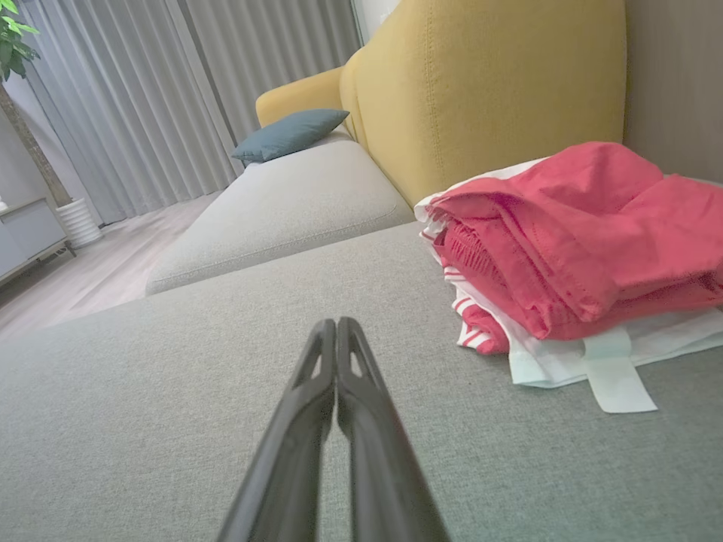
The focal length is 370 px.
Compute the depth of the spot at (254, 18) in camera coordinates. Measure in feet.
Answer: 10.9 ft
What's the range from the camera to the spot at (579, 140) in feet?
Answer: 1.9 ft
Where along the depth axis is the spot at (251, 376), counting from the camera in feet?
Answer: 0.9 ft
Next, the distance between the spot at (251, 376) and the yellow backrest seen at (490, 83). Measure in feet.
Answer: 1.7 ft
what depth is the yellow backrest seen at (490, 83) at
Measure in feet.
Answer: 1.8 ft
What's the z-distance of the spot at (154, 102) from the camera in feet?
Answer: 11.3 ft
